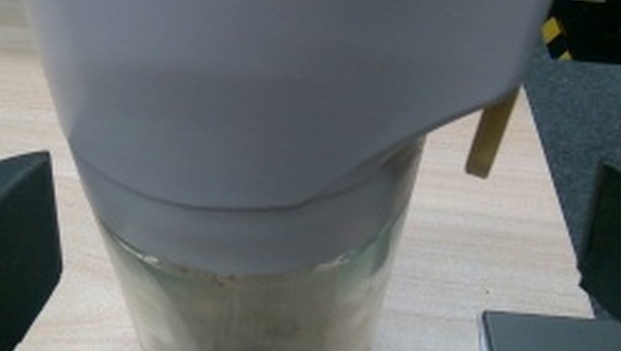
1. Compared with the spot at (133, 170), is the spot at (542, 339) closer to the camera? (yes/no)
no
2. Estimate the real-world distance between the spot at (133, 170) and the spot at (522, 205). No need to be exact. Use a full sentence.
The 3D distance between the spot at (133, 170) and the spot at (522, 205) comes to 6 inches.
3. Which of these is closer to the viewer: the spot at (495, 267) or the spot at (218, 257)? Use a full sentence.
Comparing how far the spot at (495, 267) and the spot at (218, 257) are from the camera, the nearer is the spot at (218, 257).
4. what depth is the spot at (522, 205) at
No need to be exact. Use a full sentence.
The spot at (522, 205) appears at a camera distance of 7 inches.
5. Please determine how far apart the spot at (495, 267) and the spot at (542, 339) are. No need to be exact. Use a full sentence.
The actual distance between the spot at (495, 267) and the spot at (542, 339) is close to 1 inch.
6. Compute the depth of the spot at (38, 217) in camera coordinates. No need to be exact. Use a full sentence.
Looking through the camera, the spot at (38, 217) is about 3 inches away.
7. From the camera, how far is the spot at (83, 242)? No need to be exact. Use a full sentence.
The spot at (83, 242) appears at a camera distance of 7 inches.
